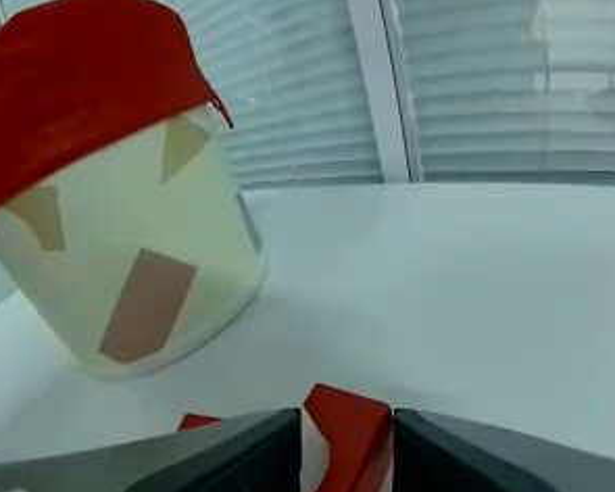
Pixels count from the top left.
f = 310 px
Camera-wise, the surface at (274, 320) or the surface at (286, 247), which is closer? Tell me briefly.

The surface at (274, 320) is closest.

The surface at (547, 28) and the surface at (274, 320): distance? (Unit: m) Tell me briefly.

0.341 metres

How far off is the surface at (455, 328) from whoever took this picture? (Unit: m) Tell me briefly.

Looks like 0.143 metres.

If I'm looking through this camera, how far away is the surface at (611, 413)? (Unit: m) Tell me briefly.

Looks like 0.077 metres.

